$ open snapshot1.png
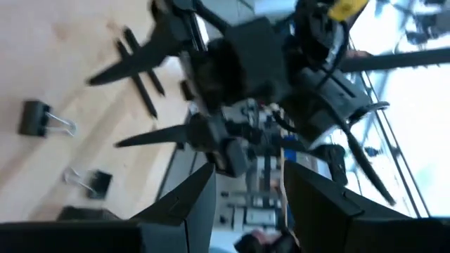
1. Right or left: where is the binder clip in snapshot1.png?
left
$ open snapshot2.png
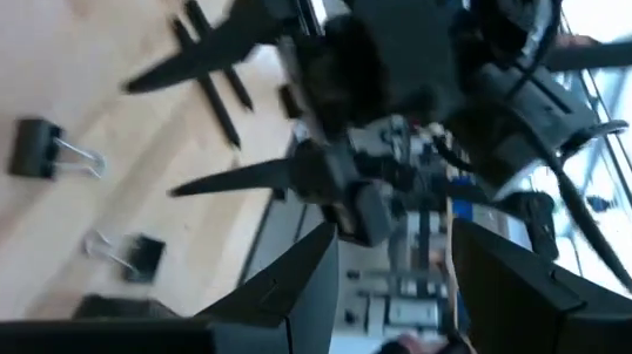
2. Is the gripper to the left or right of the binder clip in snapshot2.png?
right
